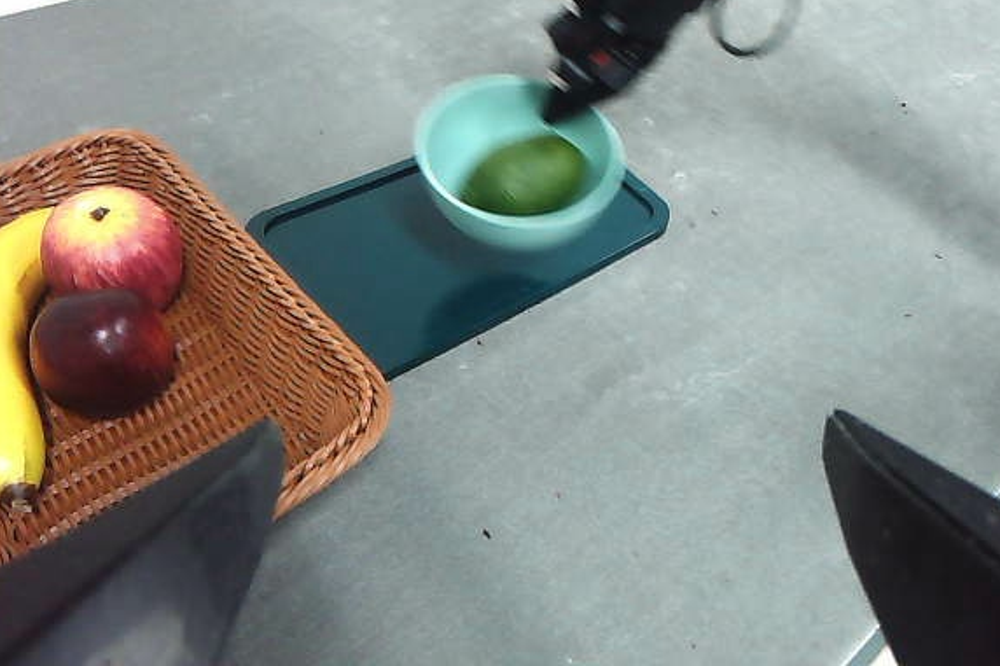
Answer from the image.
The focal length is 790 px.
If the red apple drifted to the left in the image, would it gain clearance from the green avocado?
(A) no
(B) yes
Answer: B
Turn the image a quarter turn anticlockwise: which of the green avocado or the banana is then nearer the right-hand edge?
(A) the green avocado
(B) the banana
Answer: B
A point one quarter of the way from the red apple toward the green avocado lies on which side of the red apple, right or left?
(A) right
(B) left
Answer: A
